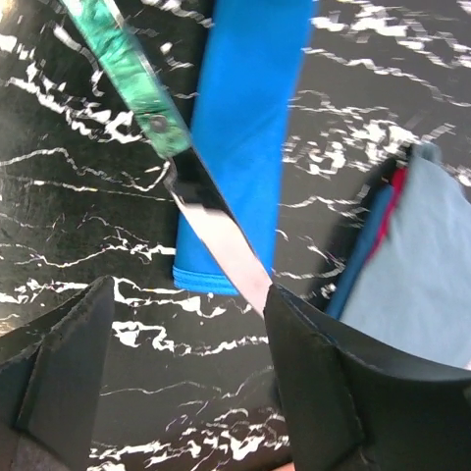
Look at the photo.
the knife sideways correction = 2.6 cm left.
